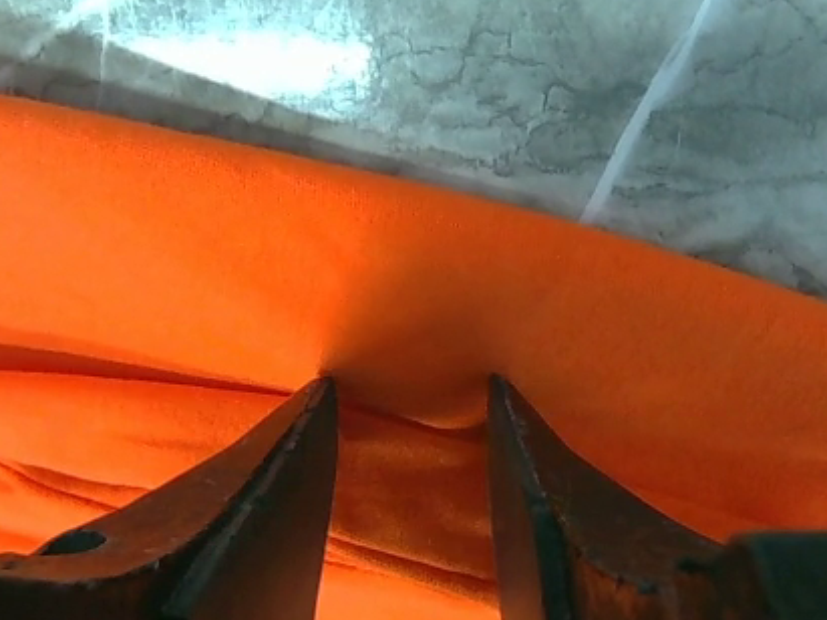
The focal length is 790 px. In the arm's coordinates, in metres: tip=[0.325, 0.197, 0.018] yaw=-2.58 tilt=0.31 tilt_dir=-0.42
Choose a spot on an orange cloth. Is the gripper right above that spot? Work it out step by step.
Orange cloth: at (43, 304)
Spot straight below the gripper: (408, 398)
Gap right in the picture ≈ -0.067 m
Gap up in the picture ≈ 0.018 m
Picture right, in the arm's axes = (cos(yaw), sin(yaw)) = (cos(-2.58), sin(-2.58)) = (-0.846, -0.533)
Picture up, in the arm's axes = (-sin(yaw), cos(yaw)) = (0.533, -0.846)
Move = gap right × picture right + gap up × picture up = -0.067 × (-0.846, -0.533) + 0.018 × (0.533, -0.846) = (0.066, 0.020) m
Target = tip + move = (0.325, 0.197) + (0.066, 0.020) = (0.391, 0.217) m
Length of the move = √(0.066² + 0.020²) = 0.069 m
Lined up (within 0.02 m)? 0.069 ≥ 0.02, so no
